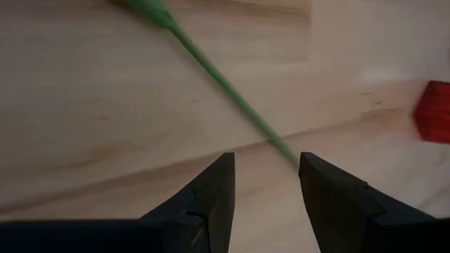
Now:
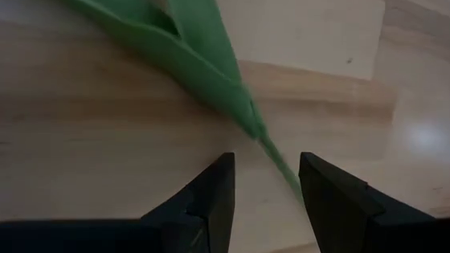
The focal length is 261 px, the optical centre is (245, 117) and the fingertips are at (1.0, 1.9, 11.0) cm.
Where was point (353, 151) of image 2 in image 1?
[276, 54]
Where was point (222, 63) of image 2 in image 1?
out of view
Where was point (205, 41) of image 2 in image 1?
out of view
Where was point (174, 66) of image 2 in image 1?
out of view
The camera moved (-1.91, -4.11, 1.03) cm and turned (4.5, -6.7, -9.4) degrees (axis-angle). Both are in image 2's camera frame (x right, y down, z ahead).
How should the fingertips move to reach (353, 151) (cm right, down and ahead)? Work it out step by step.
Same point in image 1: (276, 54)
Lens distortion: small
Without the rotation = (276, 54) rotated by (-4.5, 6.7, 9.4) degrees = (315, 83)
Disparity in y = 83 - 151 = -68 px
Pixels from centre = 83 - 117 = -34 px
Depth = (focal length * move down - pixels from centre * move ahead) / disparity = (261 * (-4.11) - (-34) * 1.03) / (-68) = (-1072.71 - (-35.02)) / (-68) = -1037.69 / (-68) = 15.3 cm
Right of the camera = (x - centre x) * depth / focal length = (353 - 245) * 15.3 / 261 = 6.3 cm
Down from the camera = (y - centre y) * depth / focal length = (151 - 117) * 15.3 / 261 = 2.0 cm
From the fingertips = (right, down, depth) - fingertips = (6.3, 2.0, 15.3) - (1.0, 1.9, 11.0) = (5.3, 0.1, 4.3) cm
Between the fingers? no
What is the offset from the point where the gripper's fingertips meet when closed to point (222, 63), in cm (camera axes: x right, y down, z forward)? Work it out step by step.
Same point in image 1: out of view, so can't triangulate
Depth ~ 9.4 cm
Right of the camera = (x - centre x) * depth / focal length = (222 - 245) * 9.4 / 261 = -0.8 cm
Down from the camera = (y - centre y) * depth / focal length = (63 - 117) * 9.4 / 261 = -1.9 cm
From the fingertips = (right, down, depth) - fingertips = (-0.8, -1.9, 9.4) - (1.0, 1.9, 11.0) = (-1.8, -3.8, -1.6) cm
Between the fingers? no
